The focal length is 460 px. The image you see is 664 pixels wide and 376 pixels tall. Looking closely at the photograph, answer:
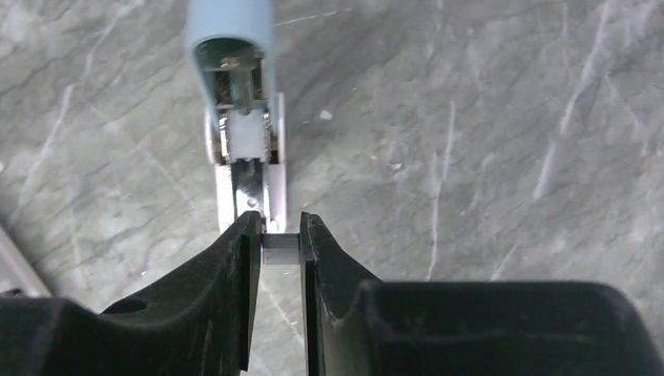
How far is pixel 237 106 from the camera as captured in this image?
0.150 metres

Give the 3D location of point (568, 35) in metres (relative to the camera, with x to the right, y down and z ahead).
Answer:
(0.093, -0.060, 0.183)

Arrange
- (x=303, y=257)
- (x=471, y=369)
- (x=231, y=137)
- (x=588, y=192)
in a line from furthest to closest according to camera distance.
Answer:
(x=588, y=192) > (x=231, y=137) > (x=303, y=257) > (x=471, y=369)

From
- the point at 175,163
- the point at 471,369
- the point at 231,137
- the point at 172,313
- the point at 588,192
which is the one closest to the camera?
the point at 471,369

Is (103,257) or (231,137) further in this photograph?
(103,257)

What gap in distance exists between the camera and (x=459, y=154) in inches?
7.63

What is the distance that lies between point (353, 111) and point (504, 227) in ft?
0.280

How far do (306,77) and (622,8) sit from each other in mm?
126

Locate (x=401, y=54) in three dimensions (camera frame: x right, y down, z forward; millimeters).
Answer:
(27, -52, 178)

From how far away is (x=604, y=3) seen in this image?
7.13 inches

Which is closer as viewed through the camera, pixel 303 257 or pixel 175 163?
pixel 303 257

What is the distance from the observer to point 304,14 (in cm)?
17.0

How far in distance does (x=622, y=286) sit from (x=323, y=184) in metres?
0.149

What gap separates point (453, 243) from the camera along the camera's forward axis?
20.6cm

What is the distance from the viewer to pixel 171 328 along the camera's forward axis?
5.1 cm

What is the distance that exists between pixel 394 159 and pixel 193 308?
13.1cm

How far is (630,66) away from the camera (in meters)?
0.190

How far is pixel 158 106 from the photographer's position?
0.174m

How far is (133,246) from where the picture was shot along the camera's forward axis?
0.191m

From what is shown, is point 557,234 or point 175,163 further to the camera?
point 557,234

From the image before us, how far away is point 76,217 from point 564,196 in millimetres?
209

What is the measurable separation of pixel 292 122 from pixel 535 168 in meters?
0.105

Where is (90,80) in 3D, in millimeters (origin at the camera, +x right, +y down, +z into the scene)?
(-94, -42, 168)
